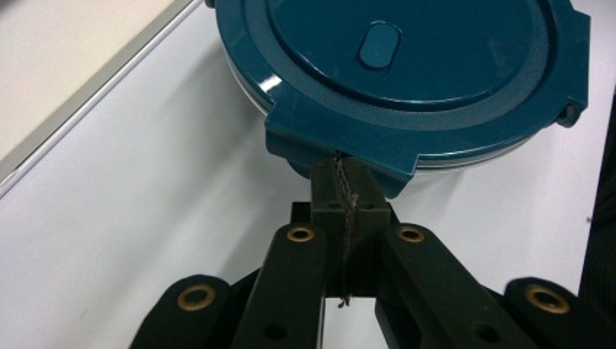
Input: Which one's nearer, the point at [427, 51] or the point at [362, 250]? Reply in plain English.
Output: Should be the point at [362, 250].
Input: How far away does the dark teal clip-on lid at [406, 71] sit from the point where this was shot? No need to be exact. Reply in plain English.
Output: About 10 centimeters from the camera.
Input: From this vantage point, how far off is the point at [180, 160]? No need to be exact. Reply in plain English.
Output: 17 centimeters.
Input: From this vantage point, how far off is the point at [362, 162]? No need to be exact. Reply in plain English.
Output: That's 9 centimeters.
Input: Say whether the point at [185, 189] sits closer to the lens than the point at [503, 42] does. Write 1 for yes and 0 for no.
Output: 0
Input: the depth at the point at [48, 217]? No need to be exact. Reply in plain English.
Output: About 15 centimeters from the camera.
